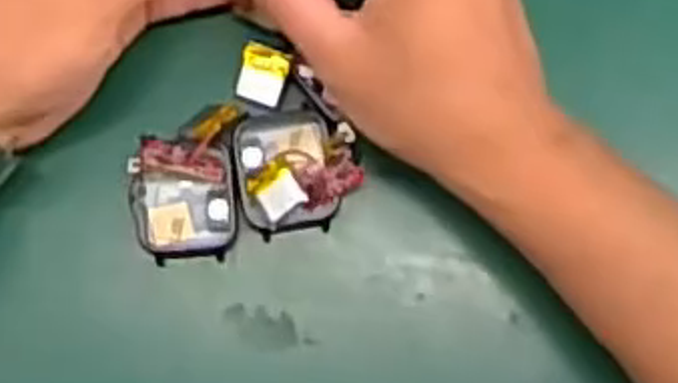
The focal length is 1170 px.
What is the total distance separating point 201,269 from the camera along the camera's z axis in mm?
437

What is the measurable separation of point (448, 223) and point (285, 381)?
0.286 feet

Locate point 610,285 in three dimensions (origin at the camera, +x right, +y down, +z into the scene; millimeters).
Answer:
(89, 31, 388)

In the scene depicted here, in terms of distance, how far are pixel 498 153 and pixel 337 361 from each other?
0.11 meters

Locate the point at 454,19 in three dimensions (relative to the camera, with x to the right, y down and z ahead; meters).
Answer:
(0.037, -0.055, 0.374)

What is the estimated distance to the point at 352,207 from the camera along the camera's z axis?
17.75 inches

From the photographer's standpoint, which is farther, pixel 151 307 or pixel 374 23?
pixel 151 307

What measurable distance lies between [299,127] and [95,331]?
0.11m

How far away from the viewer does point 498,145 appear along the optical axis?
38.5 centimetres

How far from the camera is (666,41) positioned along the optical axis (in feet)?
1.53

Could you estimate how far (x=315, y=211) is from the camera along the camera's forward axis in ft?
1.44

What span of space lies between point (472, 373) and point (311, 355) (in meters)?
0.06

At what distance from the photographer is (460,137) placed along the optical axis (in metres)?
0.39

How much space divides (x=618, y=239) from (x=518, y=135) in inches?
1.84

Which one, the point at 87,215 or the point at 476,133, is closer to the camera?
the point at 476,133

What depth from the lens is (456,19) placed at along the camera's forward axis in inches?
14.73

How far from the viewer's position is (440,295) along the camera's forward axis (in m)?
0.44

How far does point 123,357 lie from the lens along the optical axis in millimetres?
432

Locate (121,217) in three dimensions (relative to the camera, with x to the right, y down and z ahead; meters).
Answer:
(-0.081, 0.010, 0.434)

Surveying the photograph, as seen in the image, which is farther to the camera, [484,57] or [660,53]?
[660,53]

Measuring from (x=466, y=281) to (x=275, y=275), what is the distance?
0.236 ft
